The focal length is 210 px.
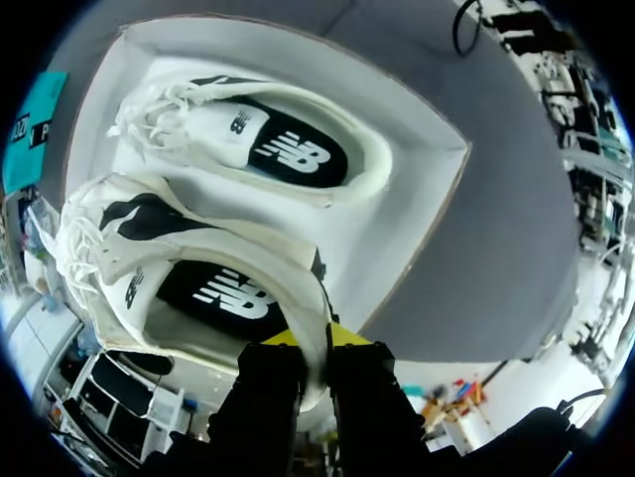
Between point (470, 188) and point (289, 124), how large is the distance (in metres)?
0.262

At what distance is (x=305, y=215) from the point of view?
0.752 feet

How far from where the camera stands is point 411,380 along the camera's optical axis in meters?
1.719

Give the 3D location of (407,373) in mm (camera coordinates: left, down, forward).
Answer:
(-869, 1262, 1635)

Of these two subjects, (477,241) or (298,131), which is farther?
(477,241)

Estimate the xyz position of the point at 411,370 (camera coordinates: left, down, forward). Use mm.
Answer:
(-904, 1228, 1629)

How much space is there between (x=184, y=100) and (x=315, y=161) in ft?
0.403

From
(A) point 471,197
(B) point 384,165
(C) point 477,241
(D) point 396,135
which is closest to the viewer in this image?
(B) point 384,165

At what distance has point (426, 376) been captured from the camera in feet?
5.734

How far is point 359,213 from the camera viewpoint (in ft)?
0.770

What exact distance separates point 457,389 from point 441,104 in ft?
12.017

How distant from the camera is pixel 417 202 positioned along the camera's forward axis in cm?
16.8

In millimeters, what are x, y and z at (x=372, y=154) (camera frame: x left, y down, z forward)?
(-34, -55, 119)

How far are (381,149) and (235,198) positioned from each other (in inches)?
6.04

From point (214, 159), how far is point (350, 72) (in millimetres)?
118

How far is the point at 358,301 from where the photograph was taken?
0.633 ft

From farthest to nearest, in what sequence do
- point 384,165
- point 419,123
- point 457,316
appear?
point 457,316
point 419,123
point 384,165

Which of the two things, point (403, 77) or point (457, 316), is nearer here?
point (403, 77)

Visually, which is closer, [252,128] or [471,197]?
[252,128]

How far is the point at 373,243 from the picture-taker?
8.62 inches

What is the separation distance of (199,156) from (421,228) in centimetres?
17.7

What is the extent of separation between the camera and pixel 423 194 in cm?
16.2

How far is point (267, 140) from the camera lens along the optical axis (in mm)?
159
